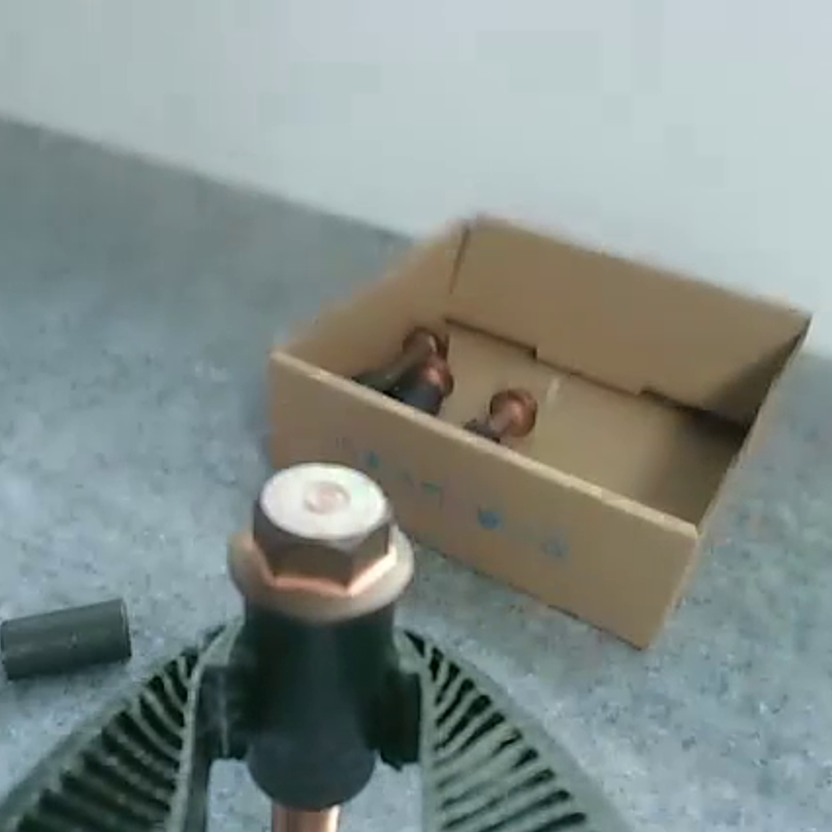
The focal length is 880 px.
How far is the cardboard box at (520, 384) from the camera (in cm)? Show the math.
Actual span: about 16.3 cm
Edge pixels: (347, 302), (726, 482)
Span in the image = sqrt((726 - 347)^2 + (482 - 302)^2) = 420 px
Depth = focal length * actual span / span in the image = 880 * 16.3 / 420 = 34.2 cm
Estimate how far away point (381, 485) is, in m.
0.303
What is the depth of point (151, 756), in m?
0.093
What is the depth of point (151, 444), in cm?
33.9
